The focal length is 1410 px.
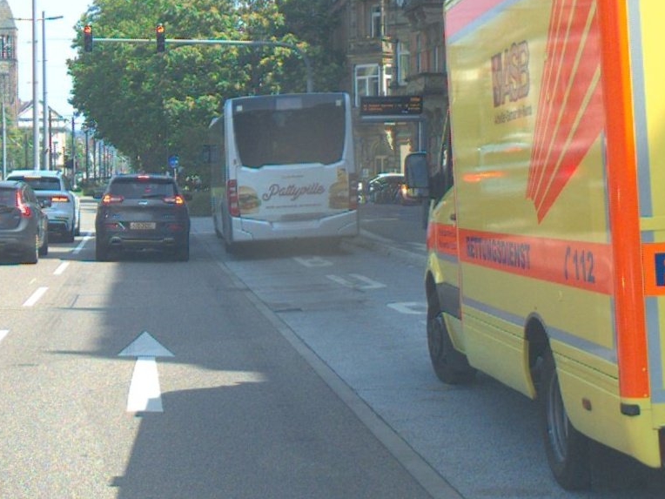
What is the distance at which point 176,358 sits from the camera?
483 inches

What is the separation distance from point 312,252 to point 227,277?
5.35 metres

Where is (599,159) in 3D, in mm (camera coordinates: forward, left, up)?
(6100, -1115, 365)

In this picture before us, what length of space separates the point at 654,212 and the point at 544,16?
1.44 metres

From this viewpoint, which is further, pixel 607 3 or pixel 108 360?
pixel 108 360

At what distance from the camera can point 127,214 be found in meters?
26.5

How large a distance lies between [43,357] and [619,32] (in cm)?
763

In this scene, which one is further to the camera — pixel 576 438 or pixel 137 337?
pixel 137 337

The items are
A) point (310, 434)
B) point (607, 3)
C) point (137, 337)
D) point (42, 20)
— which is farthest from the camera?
point (42, 20)

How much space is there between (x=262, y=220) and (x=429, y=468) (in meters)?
19.6

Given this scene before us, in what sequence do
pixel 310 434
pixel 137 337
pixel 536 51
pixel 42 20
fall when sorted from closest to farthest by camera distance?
pixel 536 51, pixel 310 434, pixel 137 337, pixel 42 20

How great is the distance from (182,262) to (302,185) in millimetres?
2694

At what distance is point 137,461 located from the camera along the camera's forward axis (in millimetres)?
7716

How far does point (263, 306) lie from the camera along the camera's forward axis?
694 inches

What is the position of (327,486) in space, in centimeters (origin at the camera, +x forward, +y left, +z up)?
(724, 3, -114)

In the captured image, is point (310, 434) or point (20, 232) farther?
point (20, 232)

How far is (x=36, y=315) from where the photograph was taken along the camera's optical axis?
15.9m

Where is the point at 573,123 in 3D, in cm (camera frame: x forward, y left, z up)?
(624, -103, 53)

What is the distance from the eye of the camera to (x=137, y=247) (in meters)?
26.9

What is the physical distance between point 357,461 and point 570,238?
208 centimetres

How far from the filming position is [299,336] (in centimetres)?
1409

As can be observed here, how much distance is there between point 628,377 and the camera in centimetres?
591

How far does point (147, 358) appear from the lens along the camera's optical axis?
1224 cm
